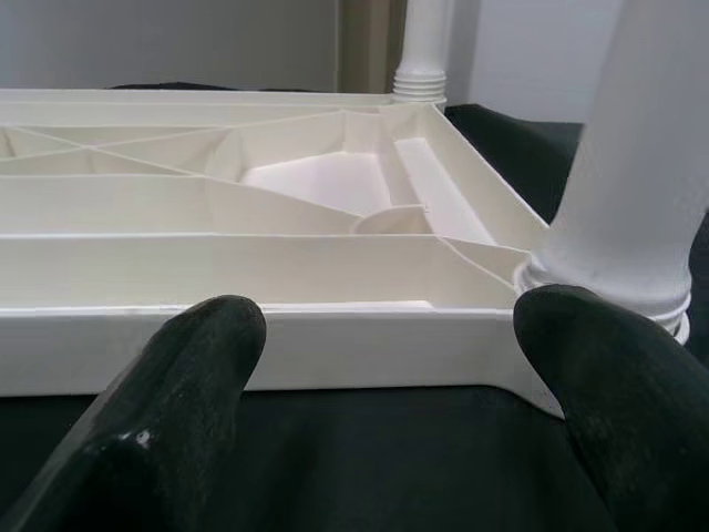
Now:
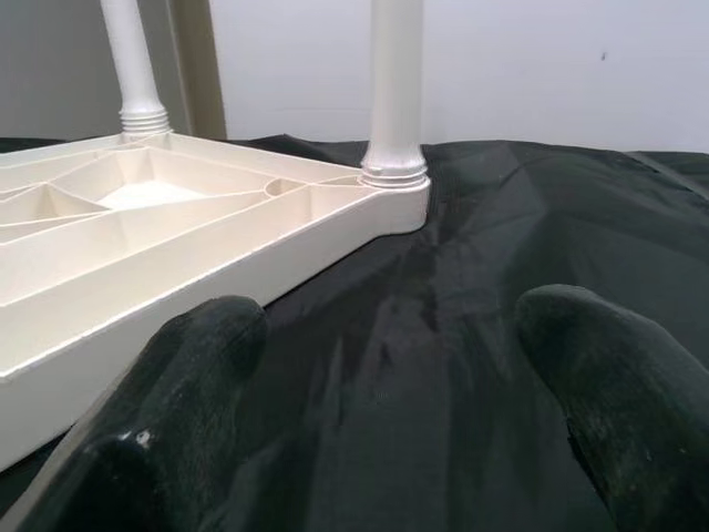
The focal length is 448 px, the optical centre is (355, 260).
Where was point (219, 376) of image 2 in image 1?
on the gripper
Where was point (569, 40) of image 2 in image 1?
out of view
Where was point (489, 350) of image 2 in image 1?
out of view
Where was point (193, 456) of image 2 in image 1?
on the gripper
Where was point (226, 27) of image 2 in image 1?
out of view
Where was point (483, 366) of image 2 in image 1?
out of view
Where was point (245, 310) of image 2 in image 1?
on the gripper
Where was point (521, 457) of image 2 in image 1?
out of view
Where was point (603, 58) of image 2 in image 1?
out of view
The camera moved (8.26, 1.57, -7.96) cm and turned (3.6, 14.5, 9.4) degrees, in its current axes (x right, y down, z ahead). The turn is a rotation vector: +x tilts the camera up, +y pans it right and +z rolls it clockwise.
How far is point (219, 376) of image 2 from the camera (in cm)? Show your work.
Match in image 1: it moves with the camera, so can't triangulate
Depth ≈ 7.3 cm
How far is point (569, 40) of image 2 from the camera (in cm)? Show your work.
Match in image 1: out of view, so can't triangulate
Depth ≈ 51.3 cm
